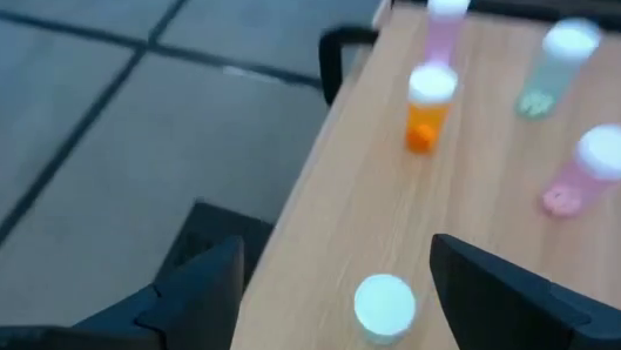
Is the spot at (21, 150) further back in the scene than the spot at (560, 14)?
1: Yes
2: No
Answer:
1
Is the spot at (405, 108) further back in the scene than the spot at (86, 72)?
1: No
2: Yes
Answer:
1
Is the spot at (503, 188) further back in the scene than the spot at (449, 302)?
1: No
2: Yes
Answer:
2
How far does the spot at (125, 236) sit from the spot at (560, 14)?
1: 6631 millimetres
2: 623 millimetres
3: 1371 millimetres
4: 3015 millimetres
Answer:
3
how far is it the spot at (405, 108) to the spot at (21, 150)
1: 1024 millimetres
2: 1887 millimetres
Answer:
2
